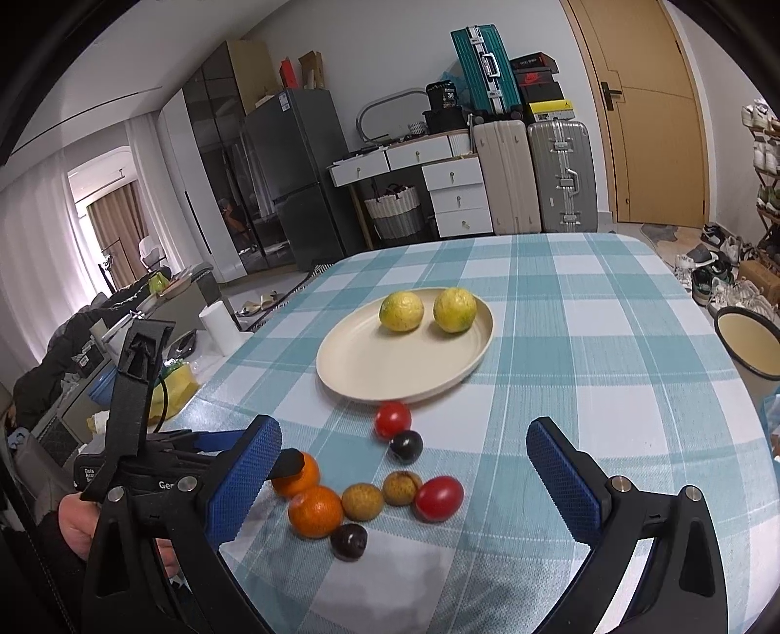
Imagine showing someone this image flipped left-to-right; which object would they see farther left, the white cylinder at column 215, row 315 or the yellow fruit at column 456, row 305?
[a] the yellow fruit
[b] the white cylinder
a

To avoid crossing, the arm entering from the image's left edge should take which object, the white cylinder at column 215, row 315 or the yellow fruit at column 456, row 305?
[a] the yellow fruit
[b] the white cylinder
b

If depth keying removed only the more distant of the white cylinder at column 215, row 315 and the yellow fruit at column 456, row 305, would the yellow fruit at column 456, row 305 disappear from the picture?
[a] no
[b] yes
a

